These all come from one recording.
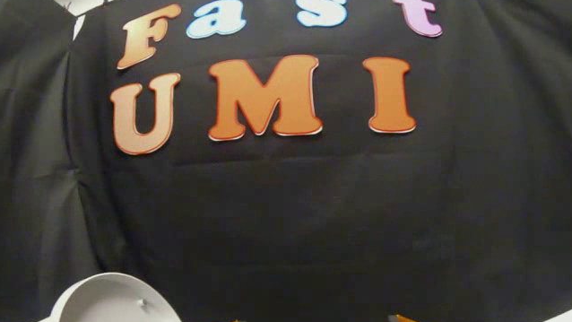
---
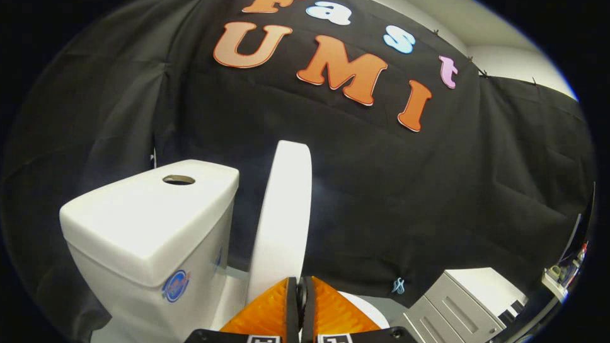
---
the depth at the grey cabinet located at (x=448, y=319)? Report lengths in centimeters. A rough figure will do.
37
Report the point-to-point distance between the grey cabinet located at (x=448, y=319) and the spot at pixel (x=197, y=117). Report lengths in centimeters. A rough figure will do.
146
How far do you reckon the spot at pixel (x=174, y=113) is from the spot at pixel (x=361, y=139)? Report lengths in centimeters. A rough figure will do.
101
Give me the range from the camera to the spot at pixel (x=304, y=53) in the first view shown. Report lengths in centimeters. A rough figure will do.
111
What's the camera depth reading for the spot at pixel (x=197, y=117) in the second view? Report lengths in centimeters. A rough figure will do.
93
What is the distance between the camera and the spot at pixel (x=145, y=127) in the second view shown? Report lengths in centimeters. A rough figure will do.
78
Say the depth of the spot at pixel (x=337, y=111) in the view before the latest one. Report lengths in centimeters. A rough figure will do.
107
